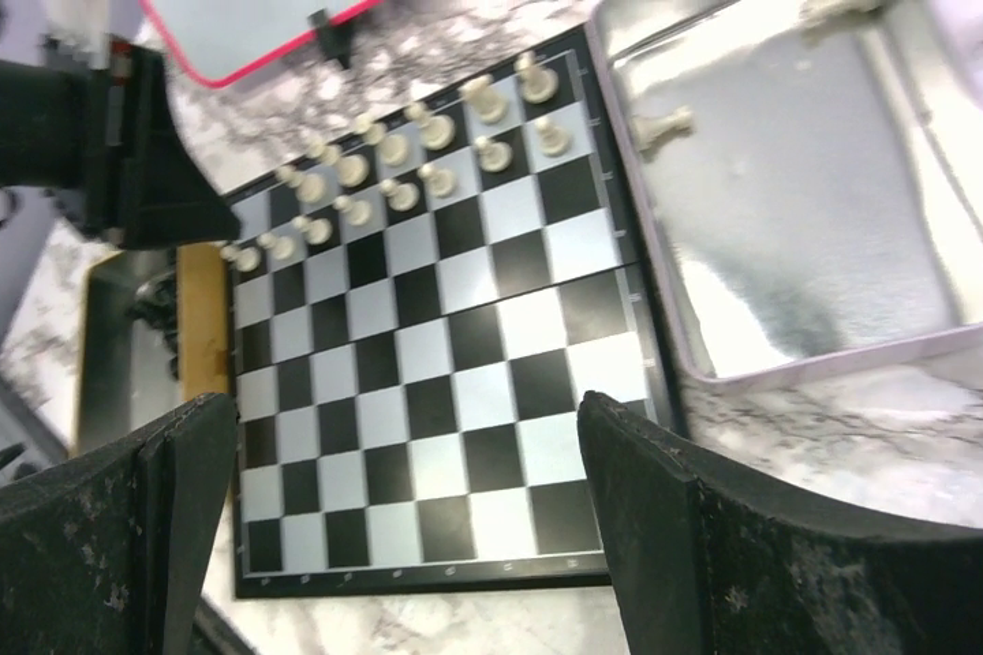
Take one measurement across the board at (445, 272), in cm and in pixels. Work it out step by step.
Real span: about 28.0 cm
Edges: (438, 93), (458, 588)
Span in pixels = sqrt((458 - 438)^2 + (588 - 93)^2) = 495 px
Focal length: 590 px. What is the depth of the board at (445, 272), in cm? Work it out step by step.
Depth = focal length * real span / span in pixels = 590 * 28.0 / 495 = 33.4 cm
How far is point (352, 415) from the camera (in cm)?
34.7
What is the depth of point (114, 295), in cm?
47.4
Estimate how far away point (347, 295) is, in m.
0.365
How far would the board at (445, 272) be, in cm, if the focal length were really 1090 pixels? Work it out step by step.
Depth = focal length * real span / span in pixels = 1090 * 28.0 / 495 = 61.7 cm
